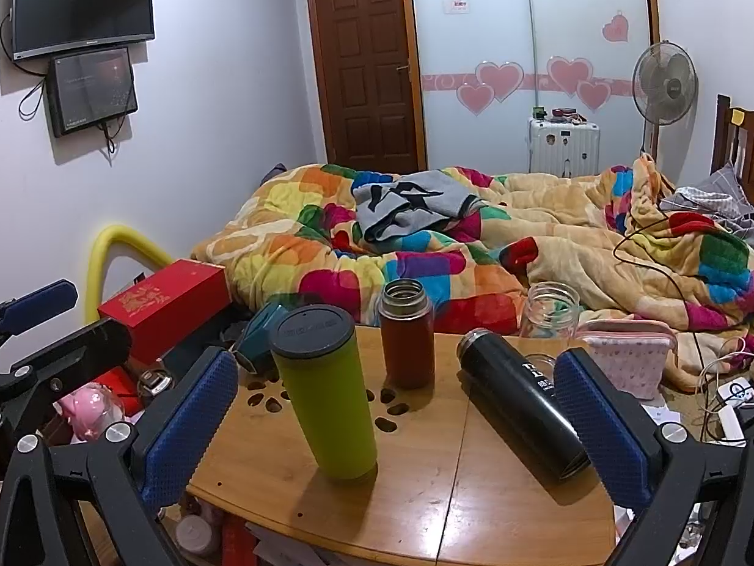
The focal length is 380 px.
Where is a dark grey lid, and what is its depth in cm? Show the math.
Position in the image: (314, 332)
Edges: (268, 339), (354, 323)
Apparent size = sqrt((354 - 268)^2 + (339 - 323)^2) = 87 px
True size: about 6.4 cm
Depth = focal length * true size / apparent size = 380 * 6.4 / 87 = 28.0 cm
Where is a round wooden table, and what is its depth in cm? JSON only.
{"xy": [462, 513], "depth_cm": 27.8}
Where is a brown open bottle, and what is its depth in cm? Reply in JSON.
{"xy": [406, 333], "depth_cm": 40.1}
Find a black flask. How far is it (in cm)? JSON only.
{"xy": [523, 403], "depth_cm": 33.7}
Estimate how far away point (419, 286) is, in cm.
41.7
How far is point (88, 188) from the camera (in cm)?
109.6
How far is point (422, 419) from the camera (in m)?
0.392
